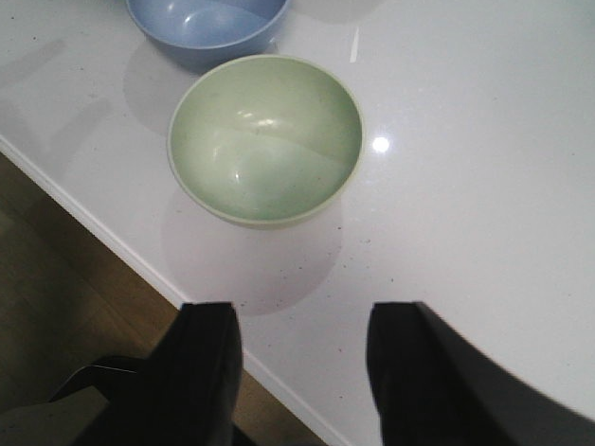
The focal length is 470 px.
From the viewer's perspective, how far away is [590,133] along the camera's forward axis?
1.256 feet

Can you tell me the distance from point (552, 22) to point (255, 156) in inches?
12.06

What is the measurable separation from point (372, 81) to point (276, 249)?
0.572ft

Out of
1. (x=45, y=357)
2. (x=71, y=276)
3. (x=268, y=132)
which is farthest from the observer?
(x=71, y=276)

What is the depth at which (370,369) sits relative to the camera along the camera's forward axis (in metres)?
0.110

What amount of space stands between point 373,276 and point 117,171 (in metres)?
0.216

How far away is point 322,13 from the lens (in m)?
0.436

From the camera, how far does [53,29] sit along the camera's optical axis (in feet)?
1.405

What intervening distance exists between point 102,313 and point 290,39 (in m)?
1.032

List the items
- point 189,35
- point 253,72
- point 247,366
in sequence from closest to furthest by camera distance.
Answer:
1. point 247,366
2. point 253,72
3. point 189,35

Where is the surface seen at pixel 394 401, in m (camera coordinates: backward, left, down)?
(-0.088, -0.018, 0.033)

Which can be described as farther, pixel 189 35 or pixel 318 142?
pixel 189 35

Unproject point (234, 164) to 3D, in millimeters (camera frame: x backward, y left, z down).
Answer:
(-355, 48, -45)

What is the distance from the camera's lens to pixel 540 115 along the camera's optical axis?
390mm

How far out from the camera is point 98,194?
1.192 feet

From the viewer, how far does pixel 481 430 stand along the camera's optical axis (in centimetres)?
7.2

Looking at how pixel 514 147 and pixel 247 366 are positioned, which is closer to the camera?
pixel 247 366

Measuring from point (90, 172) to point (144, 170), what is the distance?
0.140 feet

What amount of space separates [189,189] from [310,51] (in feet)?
0.670

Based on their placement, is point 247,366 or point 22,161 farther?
point 22,161

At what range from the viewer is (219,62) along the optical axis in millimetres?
352

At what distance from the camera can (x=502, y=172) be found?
0.369 meters

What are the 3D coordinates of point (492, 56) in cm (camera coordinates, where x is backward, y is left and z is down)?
(-41.5, -17.2, -14.8)
